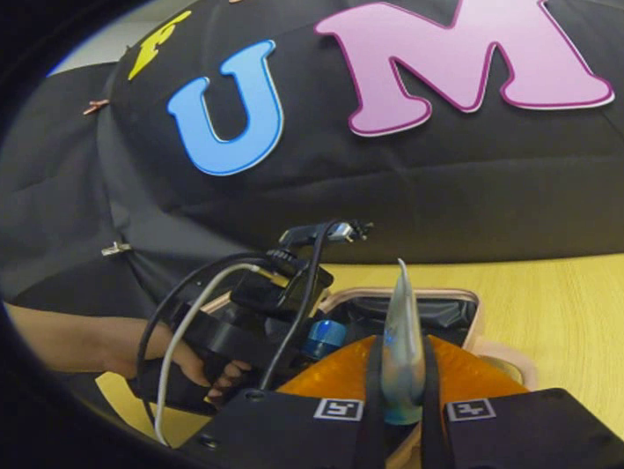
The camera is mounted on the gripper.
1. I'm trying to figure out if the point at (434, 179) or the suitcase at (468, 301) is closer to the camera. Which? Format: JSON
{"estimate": "suitcase at (468, 301)"}
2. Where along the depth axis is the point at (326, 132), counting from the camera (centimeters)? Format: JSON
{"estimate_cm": 41.4}
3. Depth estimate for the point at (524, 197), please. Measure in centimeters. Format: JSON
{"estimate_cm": 29.9}
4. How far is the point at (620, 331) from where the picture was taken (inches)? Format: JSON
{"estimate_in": 5.7}
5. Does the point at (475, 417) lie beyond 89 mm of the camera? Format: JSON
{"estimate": false}
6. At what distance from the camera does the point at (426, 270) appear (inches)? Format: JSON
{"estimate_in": 18.2}
